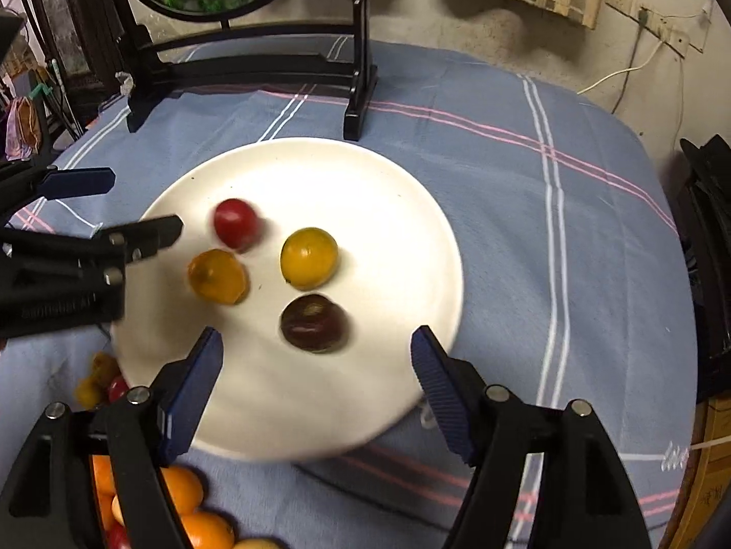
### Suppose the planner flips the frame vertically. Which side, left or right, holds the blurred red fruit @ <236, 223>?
left

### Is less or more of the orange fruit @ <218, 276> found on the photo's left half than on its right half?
more

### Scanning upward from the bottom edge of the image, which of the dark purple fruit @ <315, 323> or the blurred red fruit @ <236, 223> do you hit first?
the dark purple fruit

